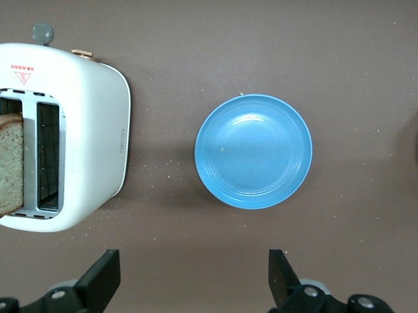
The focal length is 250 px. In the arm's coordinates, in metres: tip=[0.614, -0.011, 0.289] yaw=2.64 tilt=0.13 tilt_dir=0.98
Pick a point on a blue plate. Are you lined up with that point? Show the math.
Blue plate: pixel (254, 152)
Going straight down, the gripper lands at: (207, 158)
Offset right in the picture ≈ 0.082 m
Offset up in the picture ≈ 0.010 m
Picture right, in the arm's axes = (cos(yaw), sin(yaw)) = (cos(2.64), sin(2.64)) = (-0.877, 0.481)
Picture up, in the arm's axes = (-sin(yaw), cos(yaw)) = (-0.481, -0.877)
Move = offset right × picture right + offset up × picture up = 0.082 × (-0.877, 0.481) + 0.010 × (-0.481, -0.877) = (-0.077, 0.031) m
Target = tip + move = (0.614, -0.011) + (-0.077, 0.031) = (0.537, 0.020) m
Distance to move = √((-0.077)² + 0.031²) = 0.083 m
Lined up (within 0.02 m)? 0.083 ≥ 0.02, so no
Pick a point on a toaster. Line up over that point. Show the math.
Toaster: pixel (85, 137)
Going straight down, the gripper lands at: (207, 158)
Offset right in the picture ≈ -0.135 m
Offset up in the picture ≈ 0.061 m
Picture right, in the arm's axes = (cos(yaw), sin(yaw)) = (cos(2.64), sin(2.64)) = (-0.877, 0.481)
Picture up, in the arm's axes = (-sin(yaw), cos(yaw)) = (-0.481, -0.877)
Move = offset right × picture right + offset up × picture up = -0.135 × (-0.877, 0.481) + 0.061 × (-0.481, -0.877) = (0.089, -0.118) m
Target = tip + move = (0.614, -0.011) + (0.089, -0.118) = (0.703, -0.129) m
Distance to move = √(0.089² + (-0.118)²) = 0.148 m
Lined up to begin with (within 0.02 m)? 0.148 ≥ 0.02, so no
